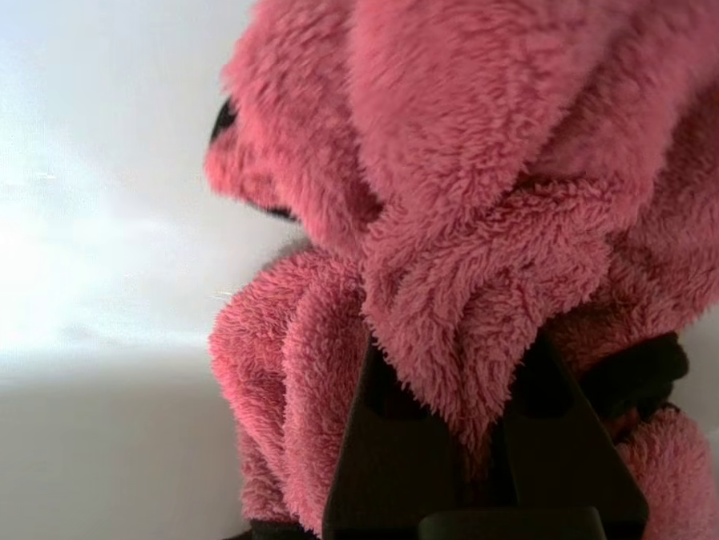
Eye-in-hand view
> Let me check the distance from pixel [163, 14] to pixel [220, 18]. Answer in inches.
approx. 0.5 in
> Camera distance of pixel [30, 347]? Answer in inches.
approx. 6.7 in
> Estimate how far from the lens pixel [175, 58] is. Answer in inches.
approx. 5.0 in
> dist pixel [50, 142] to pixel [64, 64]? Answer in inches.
approx. 0.8 in
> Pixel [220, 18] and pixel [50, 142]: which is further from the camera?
pixel [50, 142]
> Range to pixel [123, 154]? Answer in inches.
approx. 5.5 in
